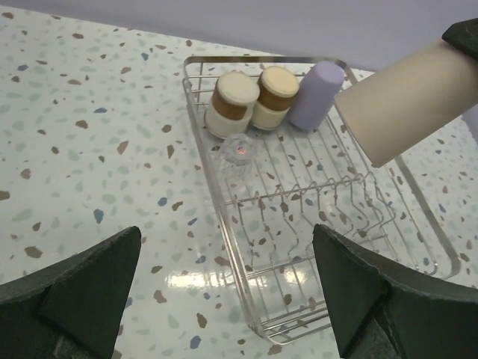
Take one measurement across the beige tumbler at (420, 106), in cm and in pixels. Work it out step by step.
True size ~ 6.9 cm
Opposite edges: (393, 64), (435, 130)
Size in pixels = sqrt((435 - 393)**2 + (130 - 64)**2) = 78 px
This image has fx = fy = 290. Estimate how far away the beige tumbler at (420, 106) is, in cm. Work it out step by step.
Depth = focal length * true size / size in pixels = 290 * 6.9 / 78 = 25.7 cm
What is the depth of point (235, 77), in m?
0.44
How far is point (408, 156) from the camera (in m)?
0.64
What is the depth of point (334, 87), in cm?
47.0
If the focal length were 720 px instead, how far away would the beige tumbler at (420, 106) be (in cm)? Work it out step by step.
Depth = focal length * true size / size in pixels = 720 * 6.9 / 78 = 63.7 cm
